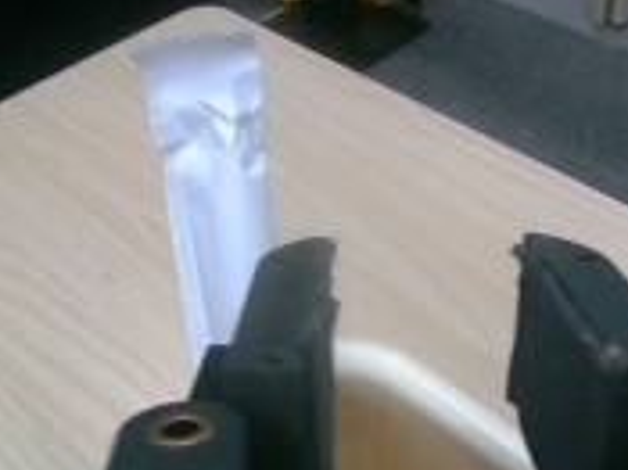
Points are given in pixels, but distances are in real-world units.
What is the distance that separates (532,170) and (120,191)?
223 mm

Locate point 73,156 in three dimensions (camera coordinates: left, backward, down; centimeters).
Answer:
(13.9, -46.0, -4.6)

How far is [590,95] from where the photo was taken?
1500mm

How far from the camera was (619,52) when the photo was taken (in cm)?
159.1

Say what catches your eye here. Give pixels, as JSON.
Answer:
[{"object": "white packet", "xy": [213, 181]}]

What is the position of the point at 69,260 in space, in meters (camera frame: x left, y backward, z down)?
(0.122, -0.398, 0.013)

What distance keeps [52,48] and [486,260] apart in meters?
0.819

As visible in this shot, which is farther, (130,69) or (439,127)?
(130,69)

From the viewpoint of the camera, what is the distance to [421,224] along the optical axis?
0.391 metres

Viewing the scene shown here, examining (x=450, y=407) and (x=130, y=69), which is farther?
(x=130, y=69)

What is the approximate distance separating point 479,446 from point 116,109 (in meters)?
0.396

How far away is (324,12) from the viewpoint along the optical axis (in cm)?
166.3

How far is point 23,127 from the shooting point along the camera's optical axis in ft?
1.591

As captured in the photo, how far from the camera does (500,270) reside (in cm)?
36.3

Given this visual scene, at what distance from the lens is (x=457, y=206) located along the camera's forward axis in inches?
15.63

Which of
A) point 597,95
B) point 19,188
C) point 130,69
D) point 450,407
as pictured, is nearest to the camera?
point 450,407

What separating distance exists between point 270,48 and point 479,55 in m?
1.198

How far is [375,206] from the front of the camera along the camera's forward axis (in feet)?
1.322
